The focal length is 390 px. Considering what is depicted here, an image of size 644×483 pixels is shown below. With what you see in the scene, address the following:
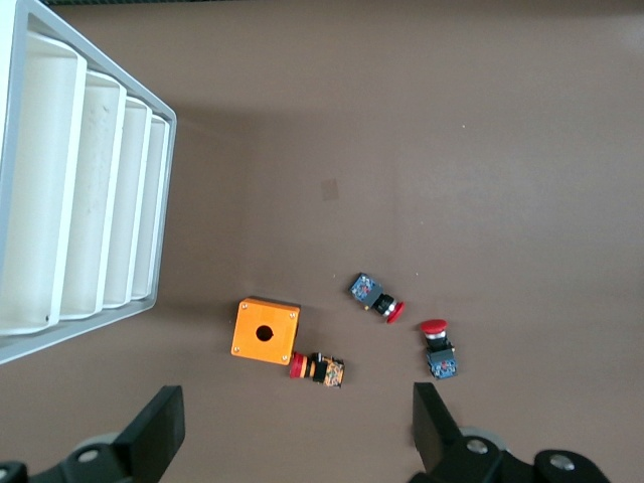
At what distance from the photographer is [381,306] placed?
539 mm

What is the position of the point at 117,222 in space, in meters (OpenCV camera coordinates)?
(-0.247, -0.027, 0.461)

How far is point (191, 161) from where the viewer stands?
56.6 centimetres

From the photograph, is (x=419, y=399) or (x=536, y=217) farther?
(x=536, y=217)

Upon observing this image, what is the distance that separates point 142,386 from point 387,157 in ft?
1.618

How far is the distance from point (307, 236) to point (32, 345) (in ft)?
1.116

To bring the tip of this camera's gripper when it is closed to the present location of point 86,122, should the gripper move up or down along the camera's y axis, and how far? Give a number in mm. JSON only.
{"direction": "up", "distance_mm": 191}

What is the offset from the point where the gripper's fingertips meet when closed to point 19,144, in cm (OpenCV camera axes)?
(-25.4, -15.0, 17.1)

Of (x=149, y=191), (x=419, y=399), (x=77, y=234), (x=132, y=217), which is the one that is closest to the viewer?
(x=419, y=399)

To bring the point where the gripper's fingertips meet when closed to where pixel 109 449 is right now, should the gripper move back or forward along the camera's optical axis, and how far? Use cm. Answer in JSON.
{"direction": "back", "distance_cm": 5.7}

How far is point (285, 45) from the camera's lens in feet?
1.840

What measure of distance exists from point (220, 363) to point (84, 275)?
23.8cm

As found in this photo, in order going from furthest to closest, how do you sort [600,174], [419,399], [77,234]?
[600,174] → [77,234] → [419,399]

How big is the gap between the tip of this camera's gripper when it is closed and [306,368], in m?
0.392

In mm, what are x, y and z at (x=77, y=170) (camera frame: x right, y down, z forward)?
(-256, -78, 400)

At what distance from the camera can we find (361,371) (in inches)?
22.43

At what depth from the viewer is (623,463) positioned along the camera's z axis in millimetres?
570

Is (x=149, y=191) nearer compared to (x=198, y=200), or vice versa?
(x=149, y=191)

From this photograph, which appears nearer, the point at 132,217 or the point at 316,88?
the point at 132,217

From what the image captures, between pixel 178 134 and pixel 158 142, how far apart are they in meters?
0.044

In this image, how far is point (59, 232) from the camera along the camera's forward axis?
35.4 centimetres

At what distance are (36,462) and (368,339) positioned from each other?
0.525 metres

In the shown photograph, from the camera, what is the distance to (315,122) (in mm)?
563

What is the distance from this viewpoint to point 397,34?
0.559m

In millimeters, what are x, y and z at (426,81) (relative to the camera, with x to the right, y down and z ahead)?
(146, -238, 560)

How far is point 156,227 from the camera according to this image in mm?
546

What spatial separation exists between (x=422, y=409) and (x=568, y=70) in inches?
24.18
